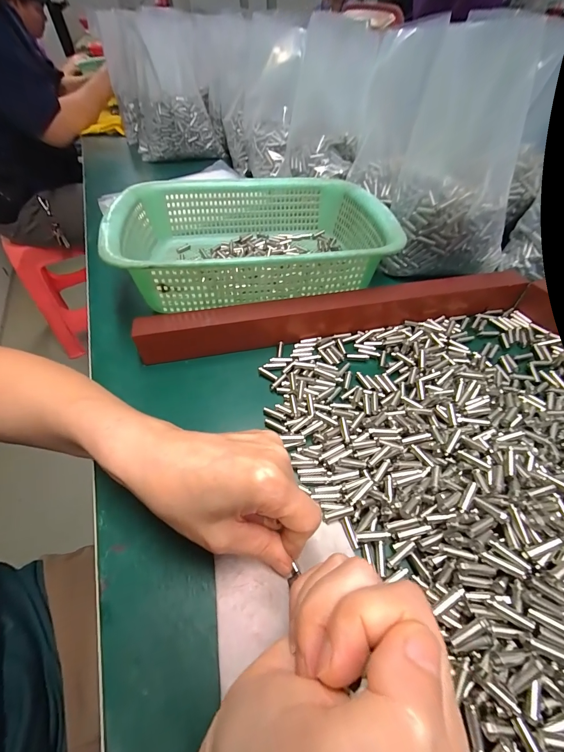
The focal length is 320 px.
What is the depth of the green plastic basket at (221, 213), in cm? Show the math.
Endpoints: (99, 254), (402, 228)
Real size ≈ 35.8 cm
Apparent size = √((402 − 99)² + (254 − 228)²) = 304 px
Depth = focal length × real size / apparent size = 320 × 35.8 / 304 = 37.7 cm
